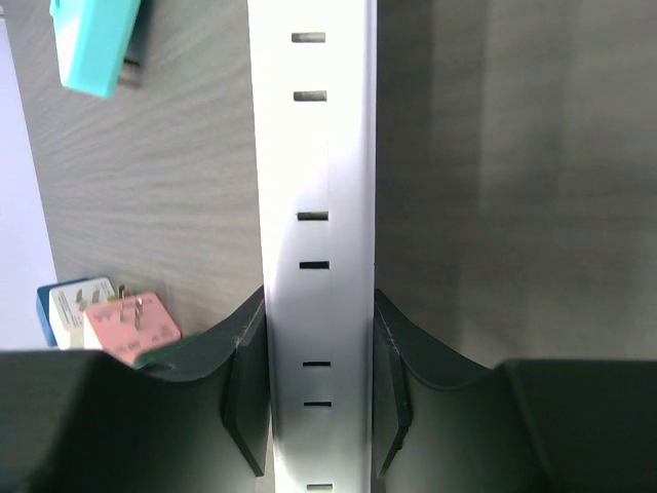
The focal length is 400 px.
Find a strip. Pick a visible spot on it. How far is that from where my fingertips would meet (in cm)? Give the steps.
Where the fingertips would meet: pixel (322, 294), depth ≈ 14.9 cm
Strip: pixel (315, 205), depth ≈ 10.5 cm
Ahead = object depth - fingertip depth = 10.5 - 14.9 = -4.4 cm
Right of the fingertips ≈ -0.1 cm
Down from the fingertips ≈ -2.8 cm
Straight-line distance = √(ahead² + right² + down²) = √((-4.4)² + (-0.1)² + (-2.8)²) = 5.2 cm
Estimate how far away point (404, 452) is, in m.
0.075
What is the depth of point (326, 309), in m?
0.110
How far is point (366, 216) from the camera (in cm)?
10.6
